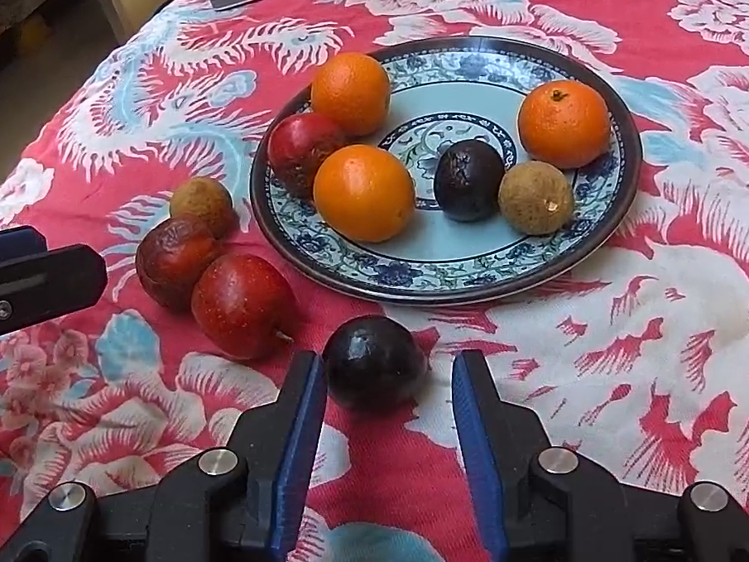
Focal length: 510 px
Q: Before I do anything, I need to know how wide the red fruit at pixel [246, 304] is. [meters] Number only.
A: 0.032
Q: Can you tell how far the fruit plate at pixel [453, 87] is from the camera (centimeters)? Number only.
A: 22.7
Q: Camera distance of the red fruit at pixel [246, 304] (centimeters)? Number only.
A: 14.1
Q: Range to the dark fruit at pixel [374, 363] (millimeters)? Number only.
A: 127
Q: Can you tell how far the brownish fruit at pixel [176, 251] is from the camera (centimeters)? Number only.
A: 15.9
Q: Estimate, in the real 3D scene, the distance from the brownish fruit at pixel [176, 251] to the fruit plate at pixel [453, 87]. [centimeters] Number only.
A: 14.1
